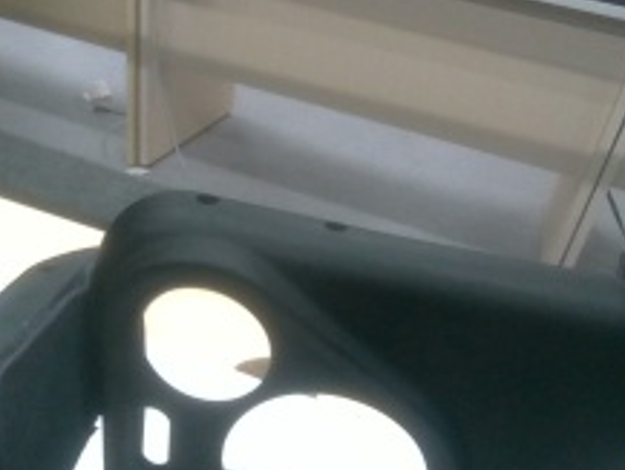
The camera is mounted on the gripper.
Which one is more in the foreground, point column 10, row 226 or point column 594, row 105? point column 10, row 226
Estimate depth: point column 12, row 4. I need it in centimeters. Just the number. 167
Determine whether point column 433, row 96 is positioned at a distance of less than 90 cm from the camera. no
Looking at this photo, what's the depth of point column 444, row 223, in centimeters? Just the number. 187
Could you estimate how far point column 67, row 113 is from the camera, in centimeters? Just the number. 207
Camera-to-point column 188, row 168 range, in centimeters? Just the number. 189
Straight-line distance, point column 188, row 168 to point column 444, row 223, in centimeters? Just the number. 78
